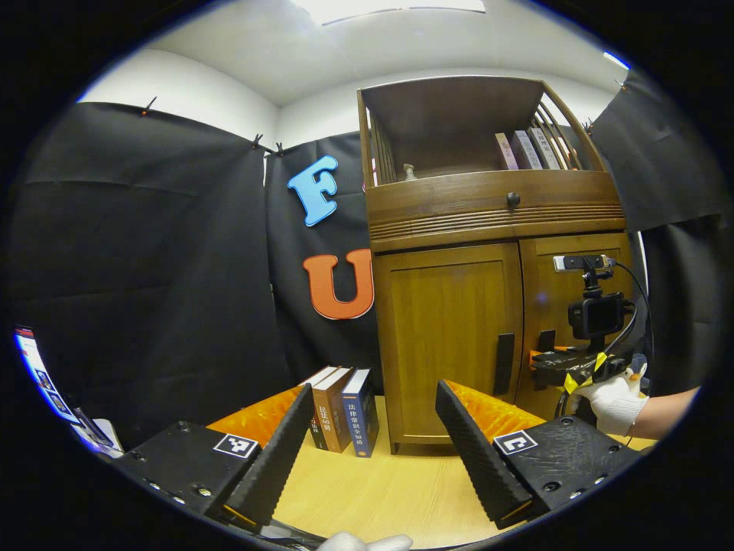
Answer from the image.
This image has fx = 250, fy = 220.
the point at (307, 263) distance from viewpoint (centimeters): 99
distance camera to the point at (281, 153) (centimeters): 106
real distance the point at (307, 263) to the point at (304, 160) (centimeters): 57
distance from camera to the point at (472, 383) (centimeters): 40
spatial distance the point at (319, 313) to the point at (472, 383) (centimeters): 71
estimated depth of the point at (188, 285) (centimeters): 65
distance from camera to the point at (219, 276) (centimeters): 77
